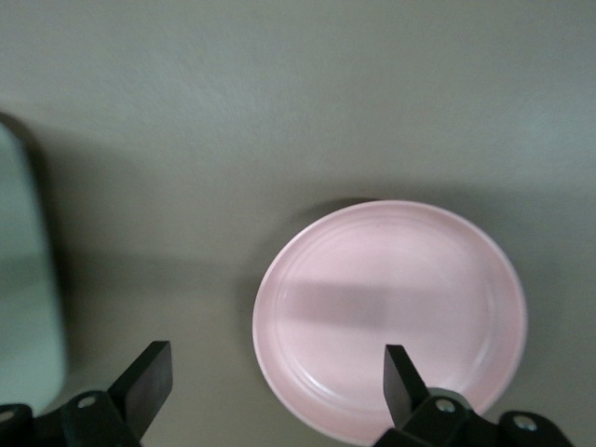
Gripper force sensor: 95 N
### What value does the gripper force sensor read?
95 N

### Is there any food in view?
No

### Can you tell how far the pink plate at (390, 317) is from the camera?
279 millimeters

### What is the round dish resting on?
A plain grey surface

### Can you estimate how far the pink plate at (390, 317) is from the point at (216, 43)?
237 millimeters

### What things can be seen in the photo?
A pink plate, a pale green object, black gripper fingers and a grey surface

